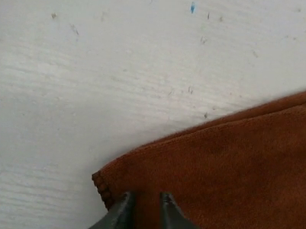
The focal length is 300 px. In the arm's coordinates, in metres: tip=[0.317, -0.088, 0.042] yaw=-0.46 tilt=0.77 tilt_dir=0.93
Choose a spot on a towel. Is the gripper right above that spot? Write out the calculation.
Towel: at (281, 168)
Going straight down, the gripper lands at: (142, 187)
Offset right in the picture ~ 0.086 m
Offset up in the picture ~ 0.009 m
Picture right, in the arm's axes = (cos(yaw), sin(yaw)) = (cos(-0.46), sin(-0.46)) = (0.896, -0.444)
Picture up, in the arm's axes = (-sin(yaw), cos(yaw)) = (0.444, 0.896)
Move = offset right * picture right + offset up * picture up = 0.086 * (0.896, -0.444) + 0.009 * (0.444, 0.896) = (0.081, -0.030) m
Goal = tip + move = (0.317, -0.088) + (0.081, -0.030) = (0.398, -0.118) m
Length of the move = sqrt(0.081**2 + (-0.030)**2) = 0.086 m
Lined up (within 0.02 m)? 0.086 >= 0.02, so no
